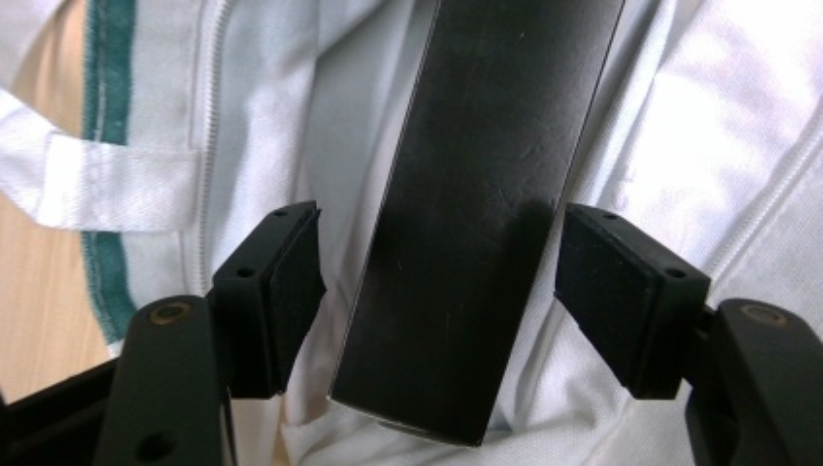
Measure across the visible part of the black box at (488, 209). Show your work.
Real size ≈ 4.7 cm
Opposite edges: (388, 180), (550, 227)
Size in the image = √((550 - 388)² + (227 - 180)²) = 169 px
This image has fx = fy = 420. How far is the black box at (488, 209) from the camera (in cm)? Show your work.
Depth = focal length · real size / size in the image = 420 · 4.7 / 169 = 11.7 cm
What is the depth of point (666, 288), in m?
0.071
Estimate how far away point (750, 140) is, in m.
0.140
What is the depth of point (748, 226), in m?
0.139
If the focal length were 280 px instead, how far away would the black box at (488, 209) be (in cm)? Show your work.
Depth = focal length · real size / size in the image = 280 · 4.7 / 169 = 7.8 cm
